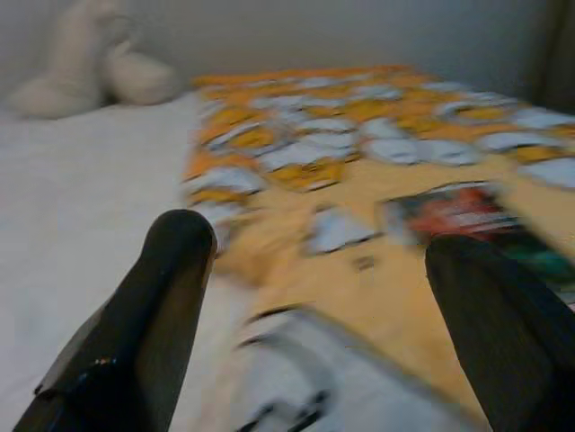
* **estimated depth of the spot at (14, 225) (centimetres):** 55
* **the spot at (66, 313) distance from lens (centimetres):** 38
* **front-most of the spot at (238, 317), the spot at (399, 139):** spot at (238, 317)
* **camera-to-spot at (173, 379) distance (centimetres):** 8
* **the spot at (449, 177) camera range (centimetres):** 55
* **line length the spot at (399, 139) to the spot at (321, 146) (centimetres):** 15
